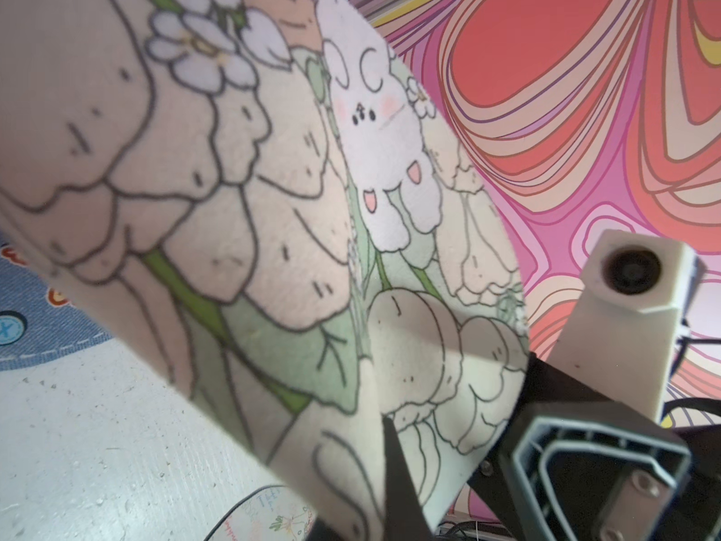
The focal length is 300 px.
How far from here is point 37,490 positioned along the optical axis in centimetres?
14.8

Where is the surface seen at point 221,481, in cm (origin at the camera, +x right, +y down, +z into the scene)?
(-10.6, 15.0, 23.3)

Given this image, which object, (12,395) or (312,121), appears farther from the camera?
(12,395)

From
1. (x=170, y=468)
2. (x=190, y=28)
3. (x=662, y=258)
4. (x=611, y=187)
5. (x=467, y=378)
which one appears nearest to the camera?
(x=190, y=28)

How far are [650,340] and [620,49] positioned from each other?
0.520 meters

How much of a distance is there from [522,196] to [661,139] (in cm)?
19.4

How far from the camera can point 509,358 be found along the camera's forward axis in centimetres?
13.0

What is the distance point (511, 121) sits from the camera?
0.511 metres

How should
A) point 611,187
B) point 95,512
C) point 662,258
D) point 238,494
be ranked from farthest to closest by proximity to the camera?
point 611,187
point 238,494
point 95,512
point 662,258

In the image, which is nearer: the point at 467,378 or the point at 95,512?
the point at 467,378

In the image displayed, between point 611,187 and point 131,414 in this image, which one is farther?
point 611,187

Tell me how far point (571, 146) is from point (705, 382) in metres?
0.404

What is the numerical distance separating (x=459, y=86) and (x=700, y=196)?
1.295ft

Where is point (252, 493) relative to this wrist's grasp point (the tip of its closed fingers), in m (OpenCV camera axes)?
(-0.092, 0.126, 0.161)

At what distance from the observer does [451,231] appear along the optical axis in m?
0.127

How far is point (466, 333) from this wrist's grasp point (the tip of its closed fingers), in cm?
5.6

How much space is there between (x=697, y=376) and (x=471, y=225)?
61.3 cm

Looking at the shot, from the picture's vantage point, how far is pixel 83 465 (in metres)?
0.164

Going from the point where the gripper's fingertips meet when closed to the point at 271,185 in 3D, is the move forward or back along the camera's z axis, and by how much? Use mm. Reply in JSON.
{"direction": "back", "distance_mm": 39}

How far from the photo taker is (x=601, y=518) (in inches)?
4.50

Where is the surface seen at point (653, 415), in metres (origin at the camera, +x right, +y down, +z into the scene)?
(0.127, 0.059, 0.131)

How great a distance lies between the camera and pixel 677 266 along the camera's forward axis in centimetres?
13.7

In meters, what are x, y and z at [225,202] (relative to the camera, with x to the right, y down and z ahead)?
(-0.023, -0.011, 0.052)

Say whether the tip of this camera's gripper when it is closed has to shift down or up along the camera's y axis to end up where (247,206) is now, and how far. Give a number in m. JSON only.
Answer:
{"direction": "up", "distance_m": 0.060}

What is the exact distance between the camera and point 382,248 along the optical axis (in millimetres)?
119

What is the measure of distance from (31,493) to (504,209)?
1.980ft

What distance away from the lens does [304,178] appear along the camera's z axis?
0.204 ft
